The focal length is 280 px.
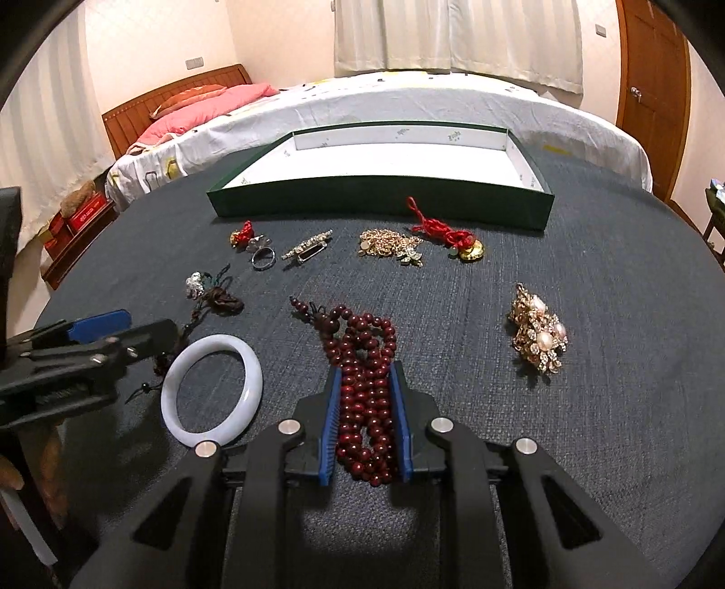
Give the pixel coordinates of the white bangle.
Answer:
(213, 390)

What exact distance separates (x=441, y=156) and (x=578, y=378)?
0.293 metres

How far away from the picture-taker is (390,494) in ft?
0.305

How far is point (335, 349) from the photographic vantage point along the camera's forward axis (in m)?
0.139

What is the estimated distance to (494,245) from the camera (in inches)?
7.14

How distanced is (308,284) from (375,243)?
54 mm

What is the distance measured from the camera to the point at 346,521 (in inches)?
3.41

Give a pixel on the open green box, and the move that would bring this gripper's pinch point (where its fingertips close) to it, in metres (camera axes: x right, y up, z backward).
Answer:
(381, 200), offset (0.011, 0.120, -0.081)

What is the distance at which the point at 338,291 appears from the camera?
6.71 inches

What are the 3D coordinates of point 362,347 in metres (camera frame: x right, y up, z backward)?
(-0.002, -0.021, -0.136)

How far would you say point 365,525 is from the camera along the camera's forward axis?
3.33 inches

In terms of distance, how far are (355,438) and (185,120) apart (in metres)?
1.438

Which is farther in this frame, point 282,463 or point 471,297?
point 471,297

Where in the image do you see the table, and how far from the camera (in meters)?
(589, 408), 0.098 meters

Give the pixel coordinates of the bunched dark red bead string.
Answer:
[363,385]

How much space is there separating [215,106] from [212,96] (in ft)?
0.549

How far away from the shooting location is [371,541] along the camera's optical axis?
7.9 centimetres

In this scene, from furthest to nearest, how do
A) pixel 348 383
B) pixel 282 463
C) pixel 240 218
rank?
pixel 240 218 → pixel 348 383 → pixel 282 463

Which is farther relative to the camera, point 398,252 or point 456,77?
point 456,77

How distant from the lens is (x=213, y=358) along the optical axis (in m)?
0.148

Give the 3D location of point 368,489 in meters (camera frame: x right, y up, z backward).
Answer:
(0.001, -0.075, -0.095)
